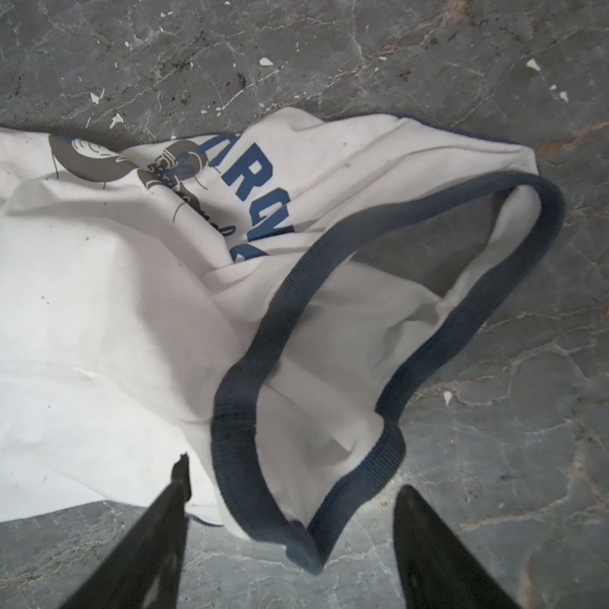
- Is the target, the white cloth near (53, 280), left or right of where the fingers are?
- Left
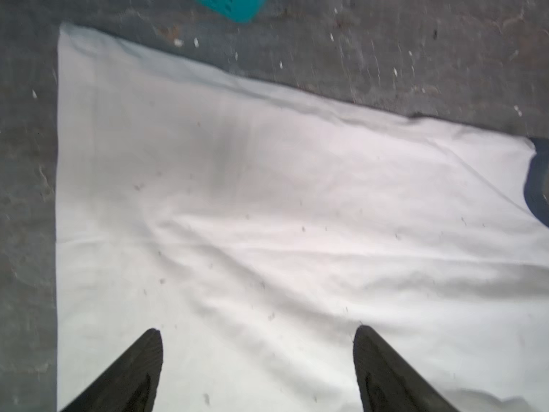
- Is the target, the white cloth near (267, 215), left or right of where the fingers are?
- Right
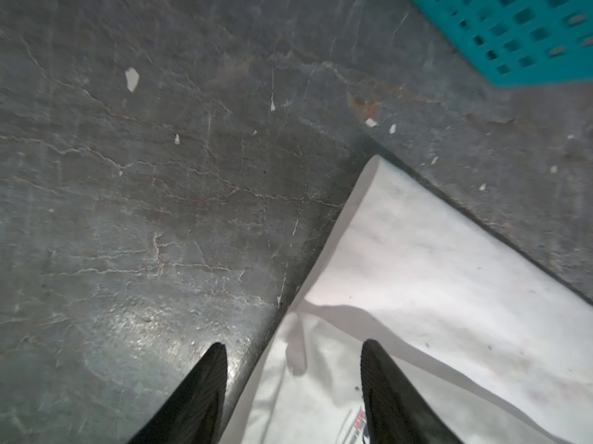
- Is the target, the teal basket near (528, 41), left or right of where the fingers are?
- Right
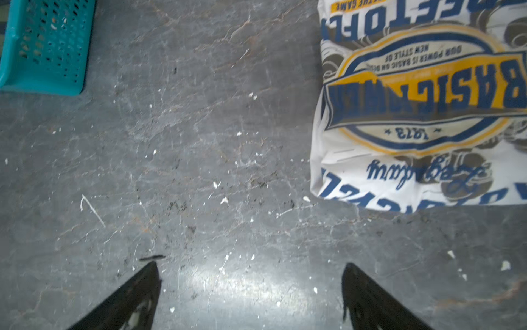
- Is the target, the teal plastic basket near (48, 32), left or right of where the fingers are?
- Left
